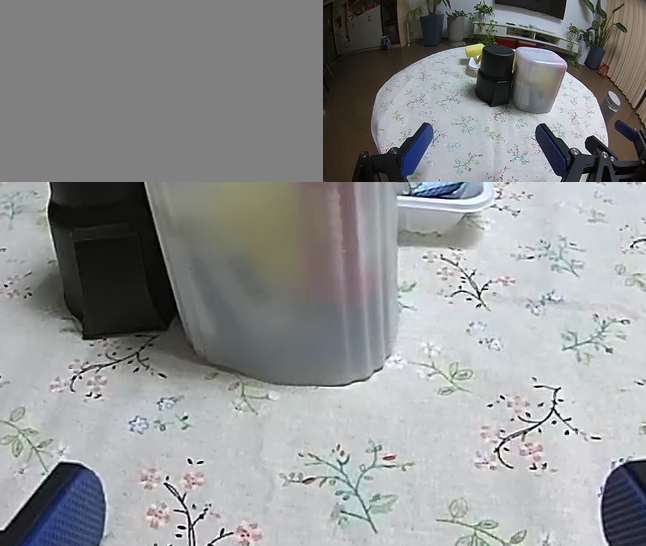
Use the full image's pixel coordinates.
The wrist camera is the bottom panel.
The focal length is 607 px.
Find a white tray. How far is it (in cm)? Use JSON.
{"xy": [446, 210], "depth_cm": 35.0}
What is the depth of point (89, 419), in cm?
24.7
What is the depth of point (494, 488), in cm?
22.1
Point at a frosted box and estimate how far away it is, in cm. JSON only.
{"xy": [274, 220], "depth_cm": 22.9}
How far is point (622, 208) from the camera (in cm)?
41.2
